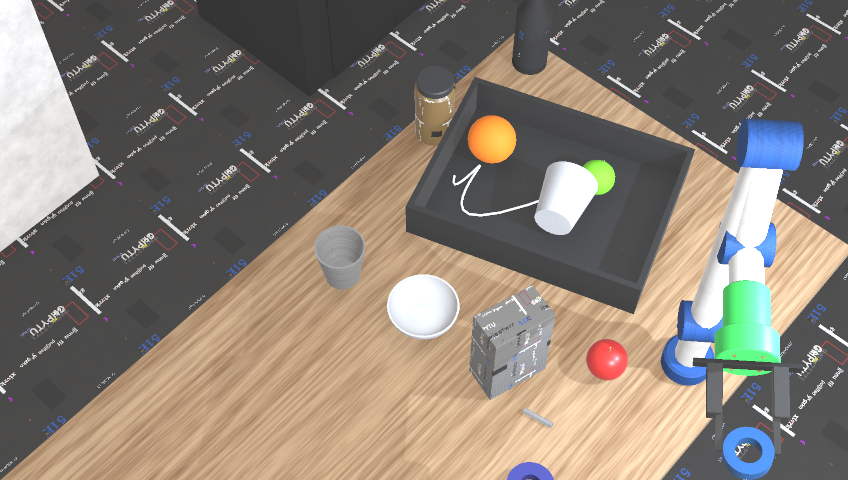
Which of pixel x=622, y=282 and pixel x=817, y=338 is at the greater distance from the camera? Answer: Pixel x=817, y=338 sits farther back.
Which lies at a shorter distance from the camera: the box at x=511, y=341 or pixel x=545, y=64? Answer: That would be the box at x=511, y=341.
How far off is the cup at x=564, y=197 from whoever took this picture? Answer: It's 1.92 m away.
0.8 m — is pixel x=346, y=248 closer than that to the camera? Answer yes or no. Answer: no
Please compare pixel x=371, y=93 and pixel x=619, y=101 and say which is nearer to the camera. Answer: It's pixel x=619, y=101.
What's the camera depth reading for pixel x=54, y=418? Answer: 2.79 m from the camera.
